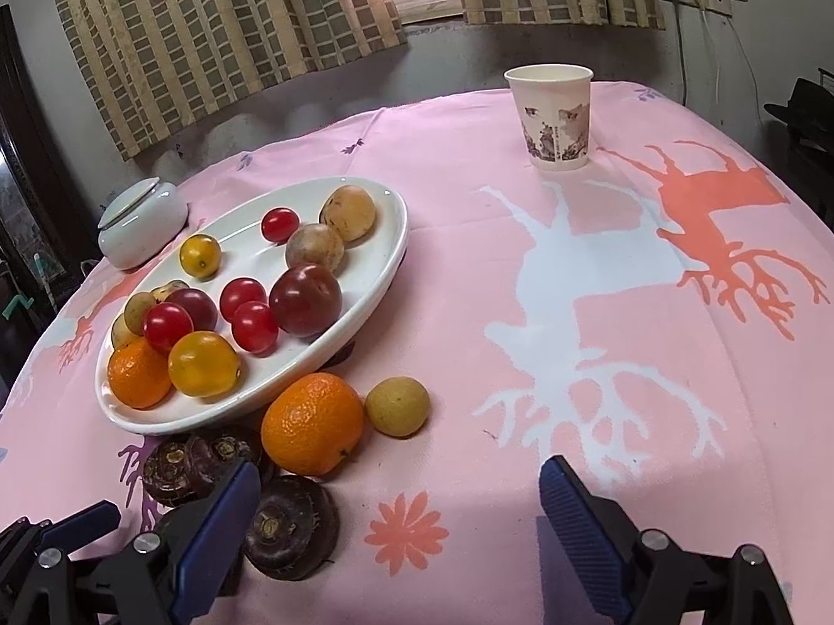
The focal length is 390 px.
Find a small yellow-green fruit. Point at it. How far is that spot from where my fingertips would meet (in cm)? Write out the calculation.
Where the fingertips would meet: pixel (405, 463), depth: about 12.9 cm
Small yellow-green fruit: pixel (398, 407), depth: about 15.7 cm
Ahead = object depth - fingertip depth = 15.7 - 12.9 = 2.8 cm
Right of the fingertips: about -0.3 cm
Down from the fingertips: about -1.6 cm
Straight-line distance = sqrt(ahead^2 + right^2 + down^2) = sqrt(2.8^2 + (-0.3)^2 + (-1.6)^2) = 3.2 cm
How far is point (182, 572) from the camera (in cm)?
6.2
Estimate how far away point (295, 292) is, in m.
0.19
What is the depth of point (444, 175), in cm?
31.2
